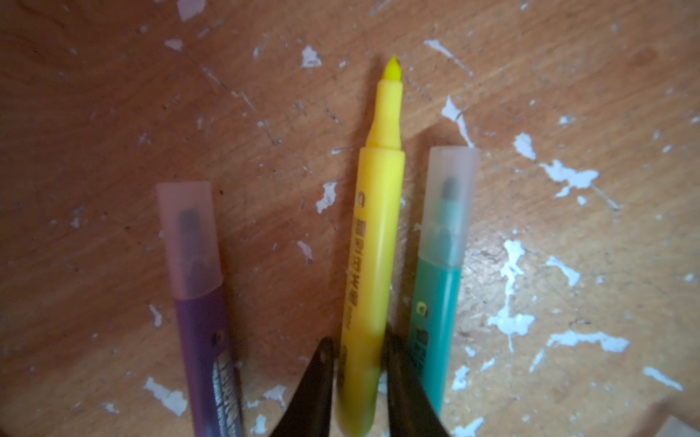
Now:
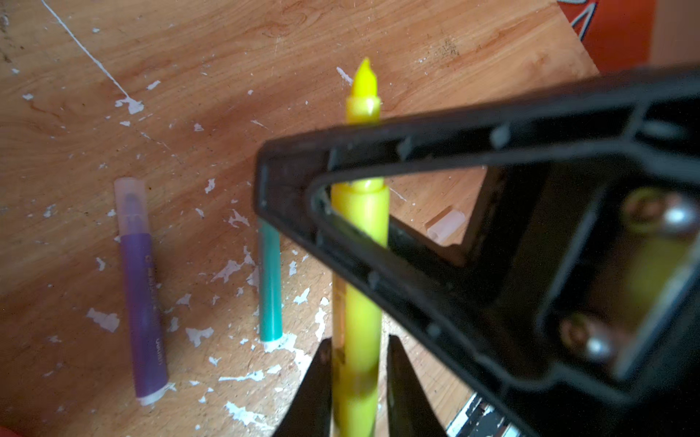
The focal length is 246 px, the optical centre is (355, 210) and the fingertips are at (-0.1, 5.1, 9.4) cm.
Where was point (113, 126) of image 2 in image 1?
[154, 51]
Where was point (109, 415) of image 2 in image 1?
out of view
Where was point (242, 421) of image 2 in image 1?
out of view
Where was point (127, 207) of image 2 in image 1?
[181, 241]
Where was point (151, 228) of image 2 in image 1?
[224, 271]
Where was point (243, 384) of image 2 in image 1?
out of view
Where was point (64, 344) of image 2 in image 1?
[122, 416]
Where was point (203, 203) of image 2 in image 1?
[310, 232]
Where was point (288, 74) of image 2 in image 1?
out of view
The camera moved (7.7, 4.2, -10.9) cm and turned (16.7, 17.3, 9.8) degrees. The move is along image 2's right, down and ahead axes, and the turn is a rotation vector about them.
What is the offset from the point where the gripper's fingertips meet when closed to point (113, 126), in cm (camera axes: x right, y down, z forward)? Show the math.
Match in image 1: (154, 51)
Lens distortion: small
Without the rotation = (154, 51) rotated by (-16.7, -17.3, -9.8) degrees = (4, 149)
Shift in x = 4 - 113 = -109 px
Pixels from centre = 4 - 355 = -351 px
Depth = (focal length × move right - pixels from centre × move ahead) / shift = (246 × 7.7 - (-351) × (-10.9)) / (-109) = (1894.2 - 3825.9) / (-109) = -1931.7 / (-109) = 17.7 cm
Right of the camera ≈ -17.5 cm
Down from the camera ≈ -5.7 cm
From the fingertips = (right, down, depth) - fingertips = (-17.5, -5.7, 17.7) - (-0.1, 5.1, 9.4) = (-17.4, -10.8, 8.3) cm
Between the fingers? no
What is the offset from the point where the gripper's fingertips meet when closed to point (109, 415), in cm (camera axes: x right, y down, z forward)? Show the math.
Match in image 1: out of view, so can't triangulate
Estimated depth ≈ 15.1 cm
Right of the camera ≈ -15.2 cm
Down from the camera ≈ 11.8 cm
From the fingertips = (right, down, depth) - fingertips = (-15.2, 11.8, 15.1) - (-0.1, 5.1, 9.4) = (-15.1, 6.7, 5.7) cm
Between the fingers? no
